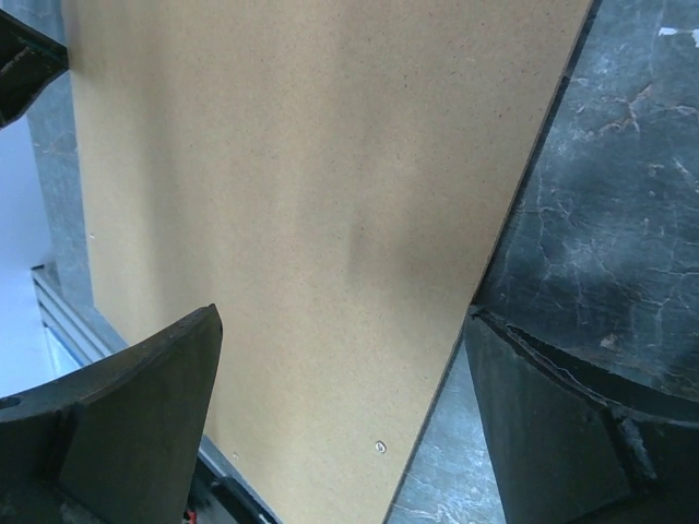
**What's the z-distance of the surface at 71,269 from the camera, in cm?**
43.4 centimetres

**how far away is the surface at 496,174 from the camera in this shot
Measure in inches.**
5.3 inches

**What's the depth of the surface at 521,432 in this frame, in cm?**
10.1 centimetres

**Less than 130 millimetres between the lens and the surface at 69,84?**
nope

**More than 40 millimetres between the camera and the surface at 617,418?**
yep

